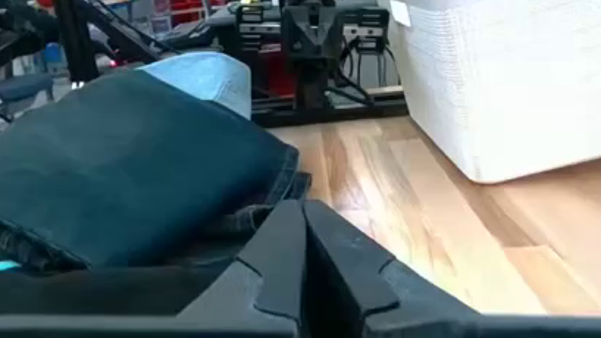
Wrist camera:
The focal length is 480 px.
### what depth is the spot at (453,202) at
Roughly 510 millimeters.

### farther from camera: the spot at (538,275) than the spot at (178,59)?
No.

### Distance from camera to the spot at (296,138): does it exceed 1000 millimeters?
No.

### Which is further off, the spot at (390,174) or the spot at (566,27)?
It would be the spot at (390,174).

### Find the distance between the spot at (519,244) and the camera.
The depth is 435 millimeters.

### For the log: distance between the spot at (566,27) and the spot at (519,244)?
Estimated: 202 millimeters.

